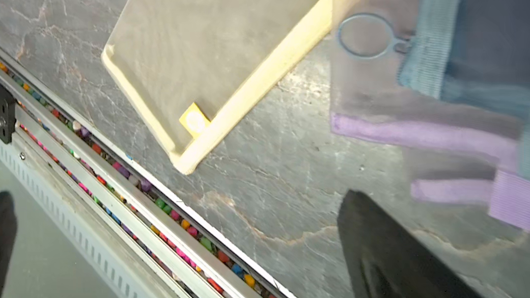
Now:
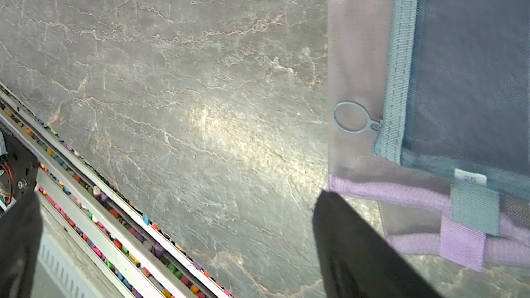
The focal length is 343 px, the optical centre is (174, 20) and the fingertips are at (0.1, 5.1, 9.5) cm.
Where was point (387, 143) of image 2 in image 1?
[421, 70]
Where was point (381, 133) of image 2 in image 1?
[412, 55]
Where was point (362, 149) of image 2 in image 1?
[381, 78]
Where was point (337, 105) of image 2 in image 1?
[345, 21]
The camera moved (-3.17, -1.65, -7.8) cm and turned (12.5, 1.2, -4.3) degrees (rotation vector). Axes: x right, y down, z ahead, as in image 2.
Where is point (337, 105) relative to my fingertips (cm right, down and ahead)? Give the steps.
Same point in image 1: (345, 21)
Lens distortion: small
Without the rotation = (345, 21) rotated by (-12.5, -1.2, 4.3) degrees = (337, 110)
Disparity in y = 110 - 105 = 5 px, too small to triangulate
Depth ≈ 23.9 cm
Right of the camera ≈ 11.4 cm
Down from the camera ≈ 5.5 cm
Offset = (right, down, depth) - fingertips = (11.4, 5.5, 23.9) - (0.1, 5.1, 9.5) = (11.3, 0.4, 14.4) cm
Between the fingers? no
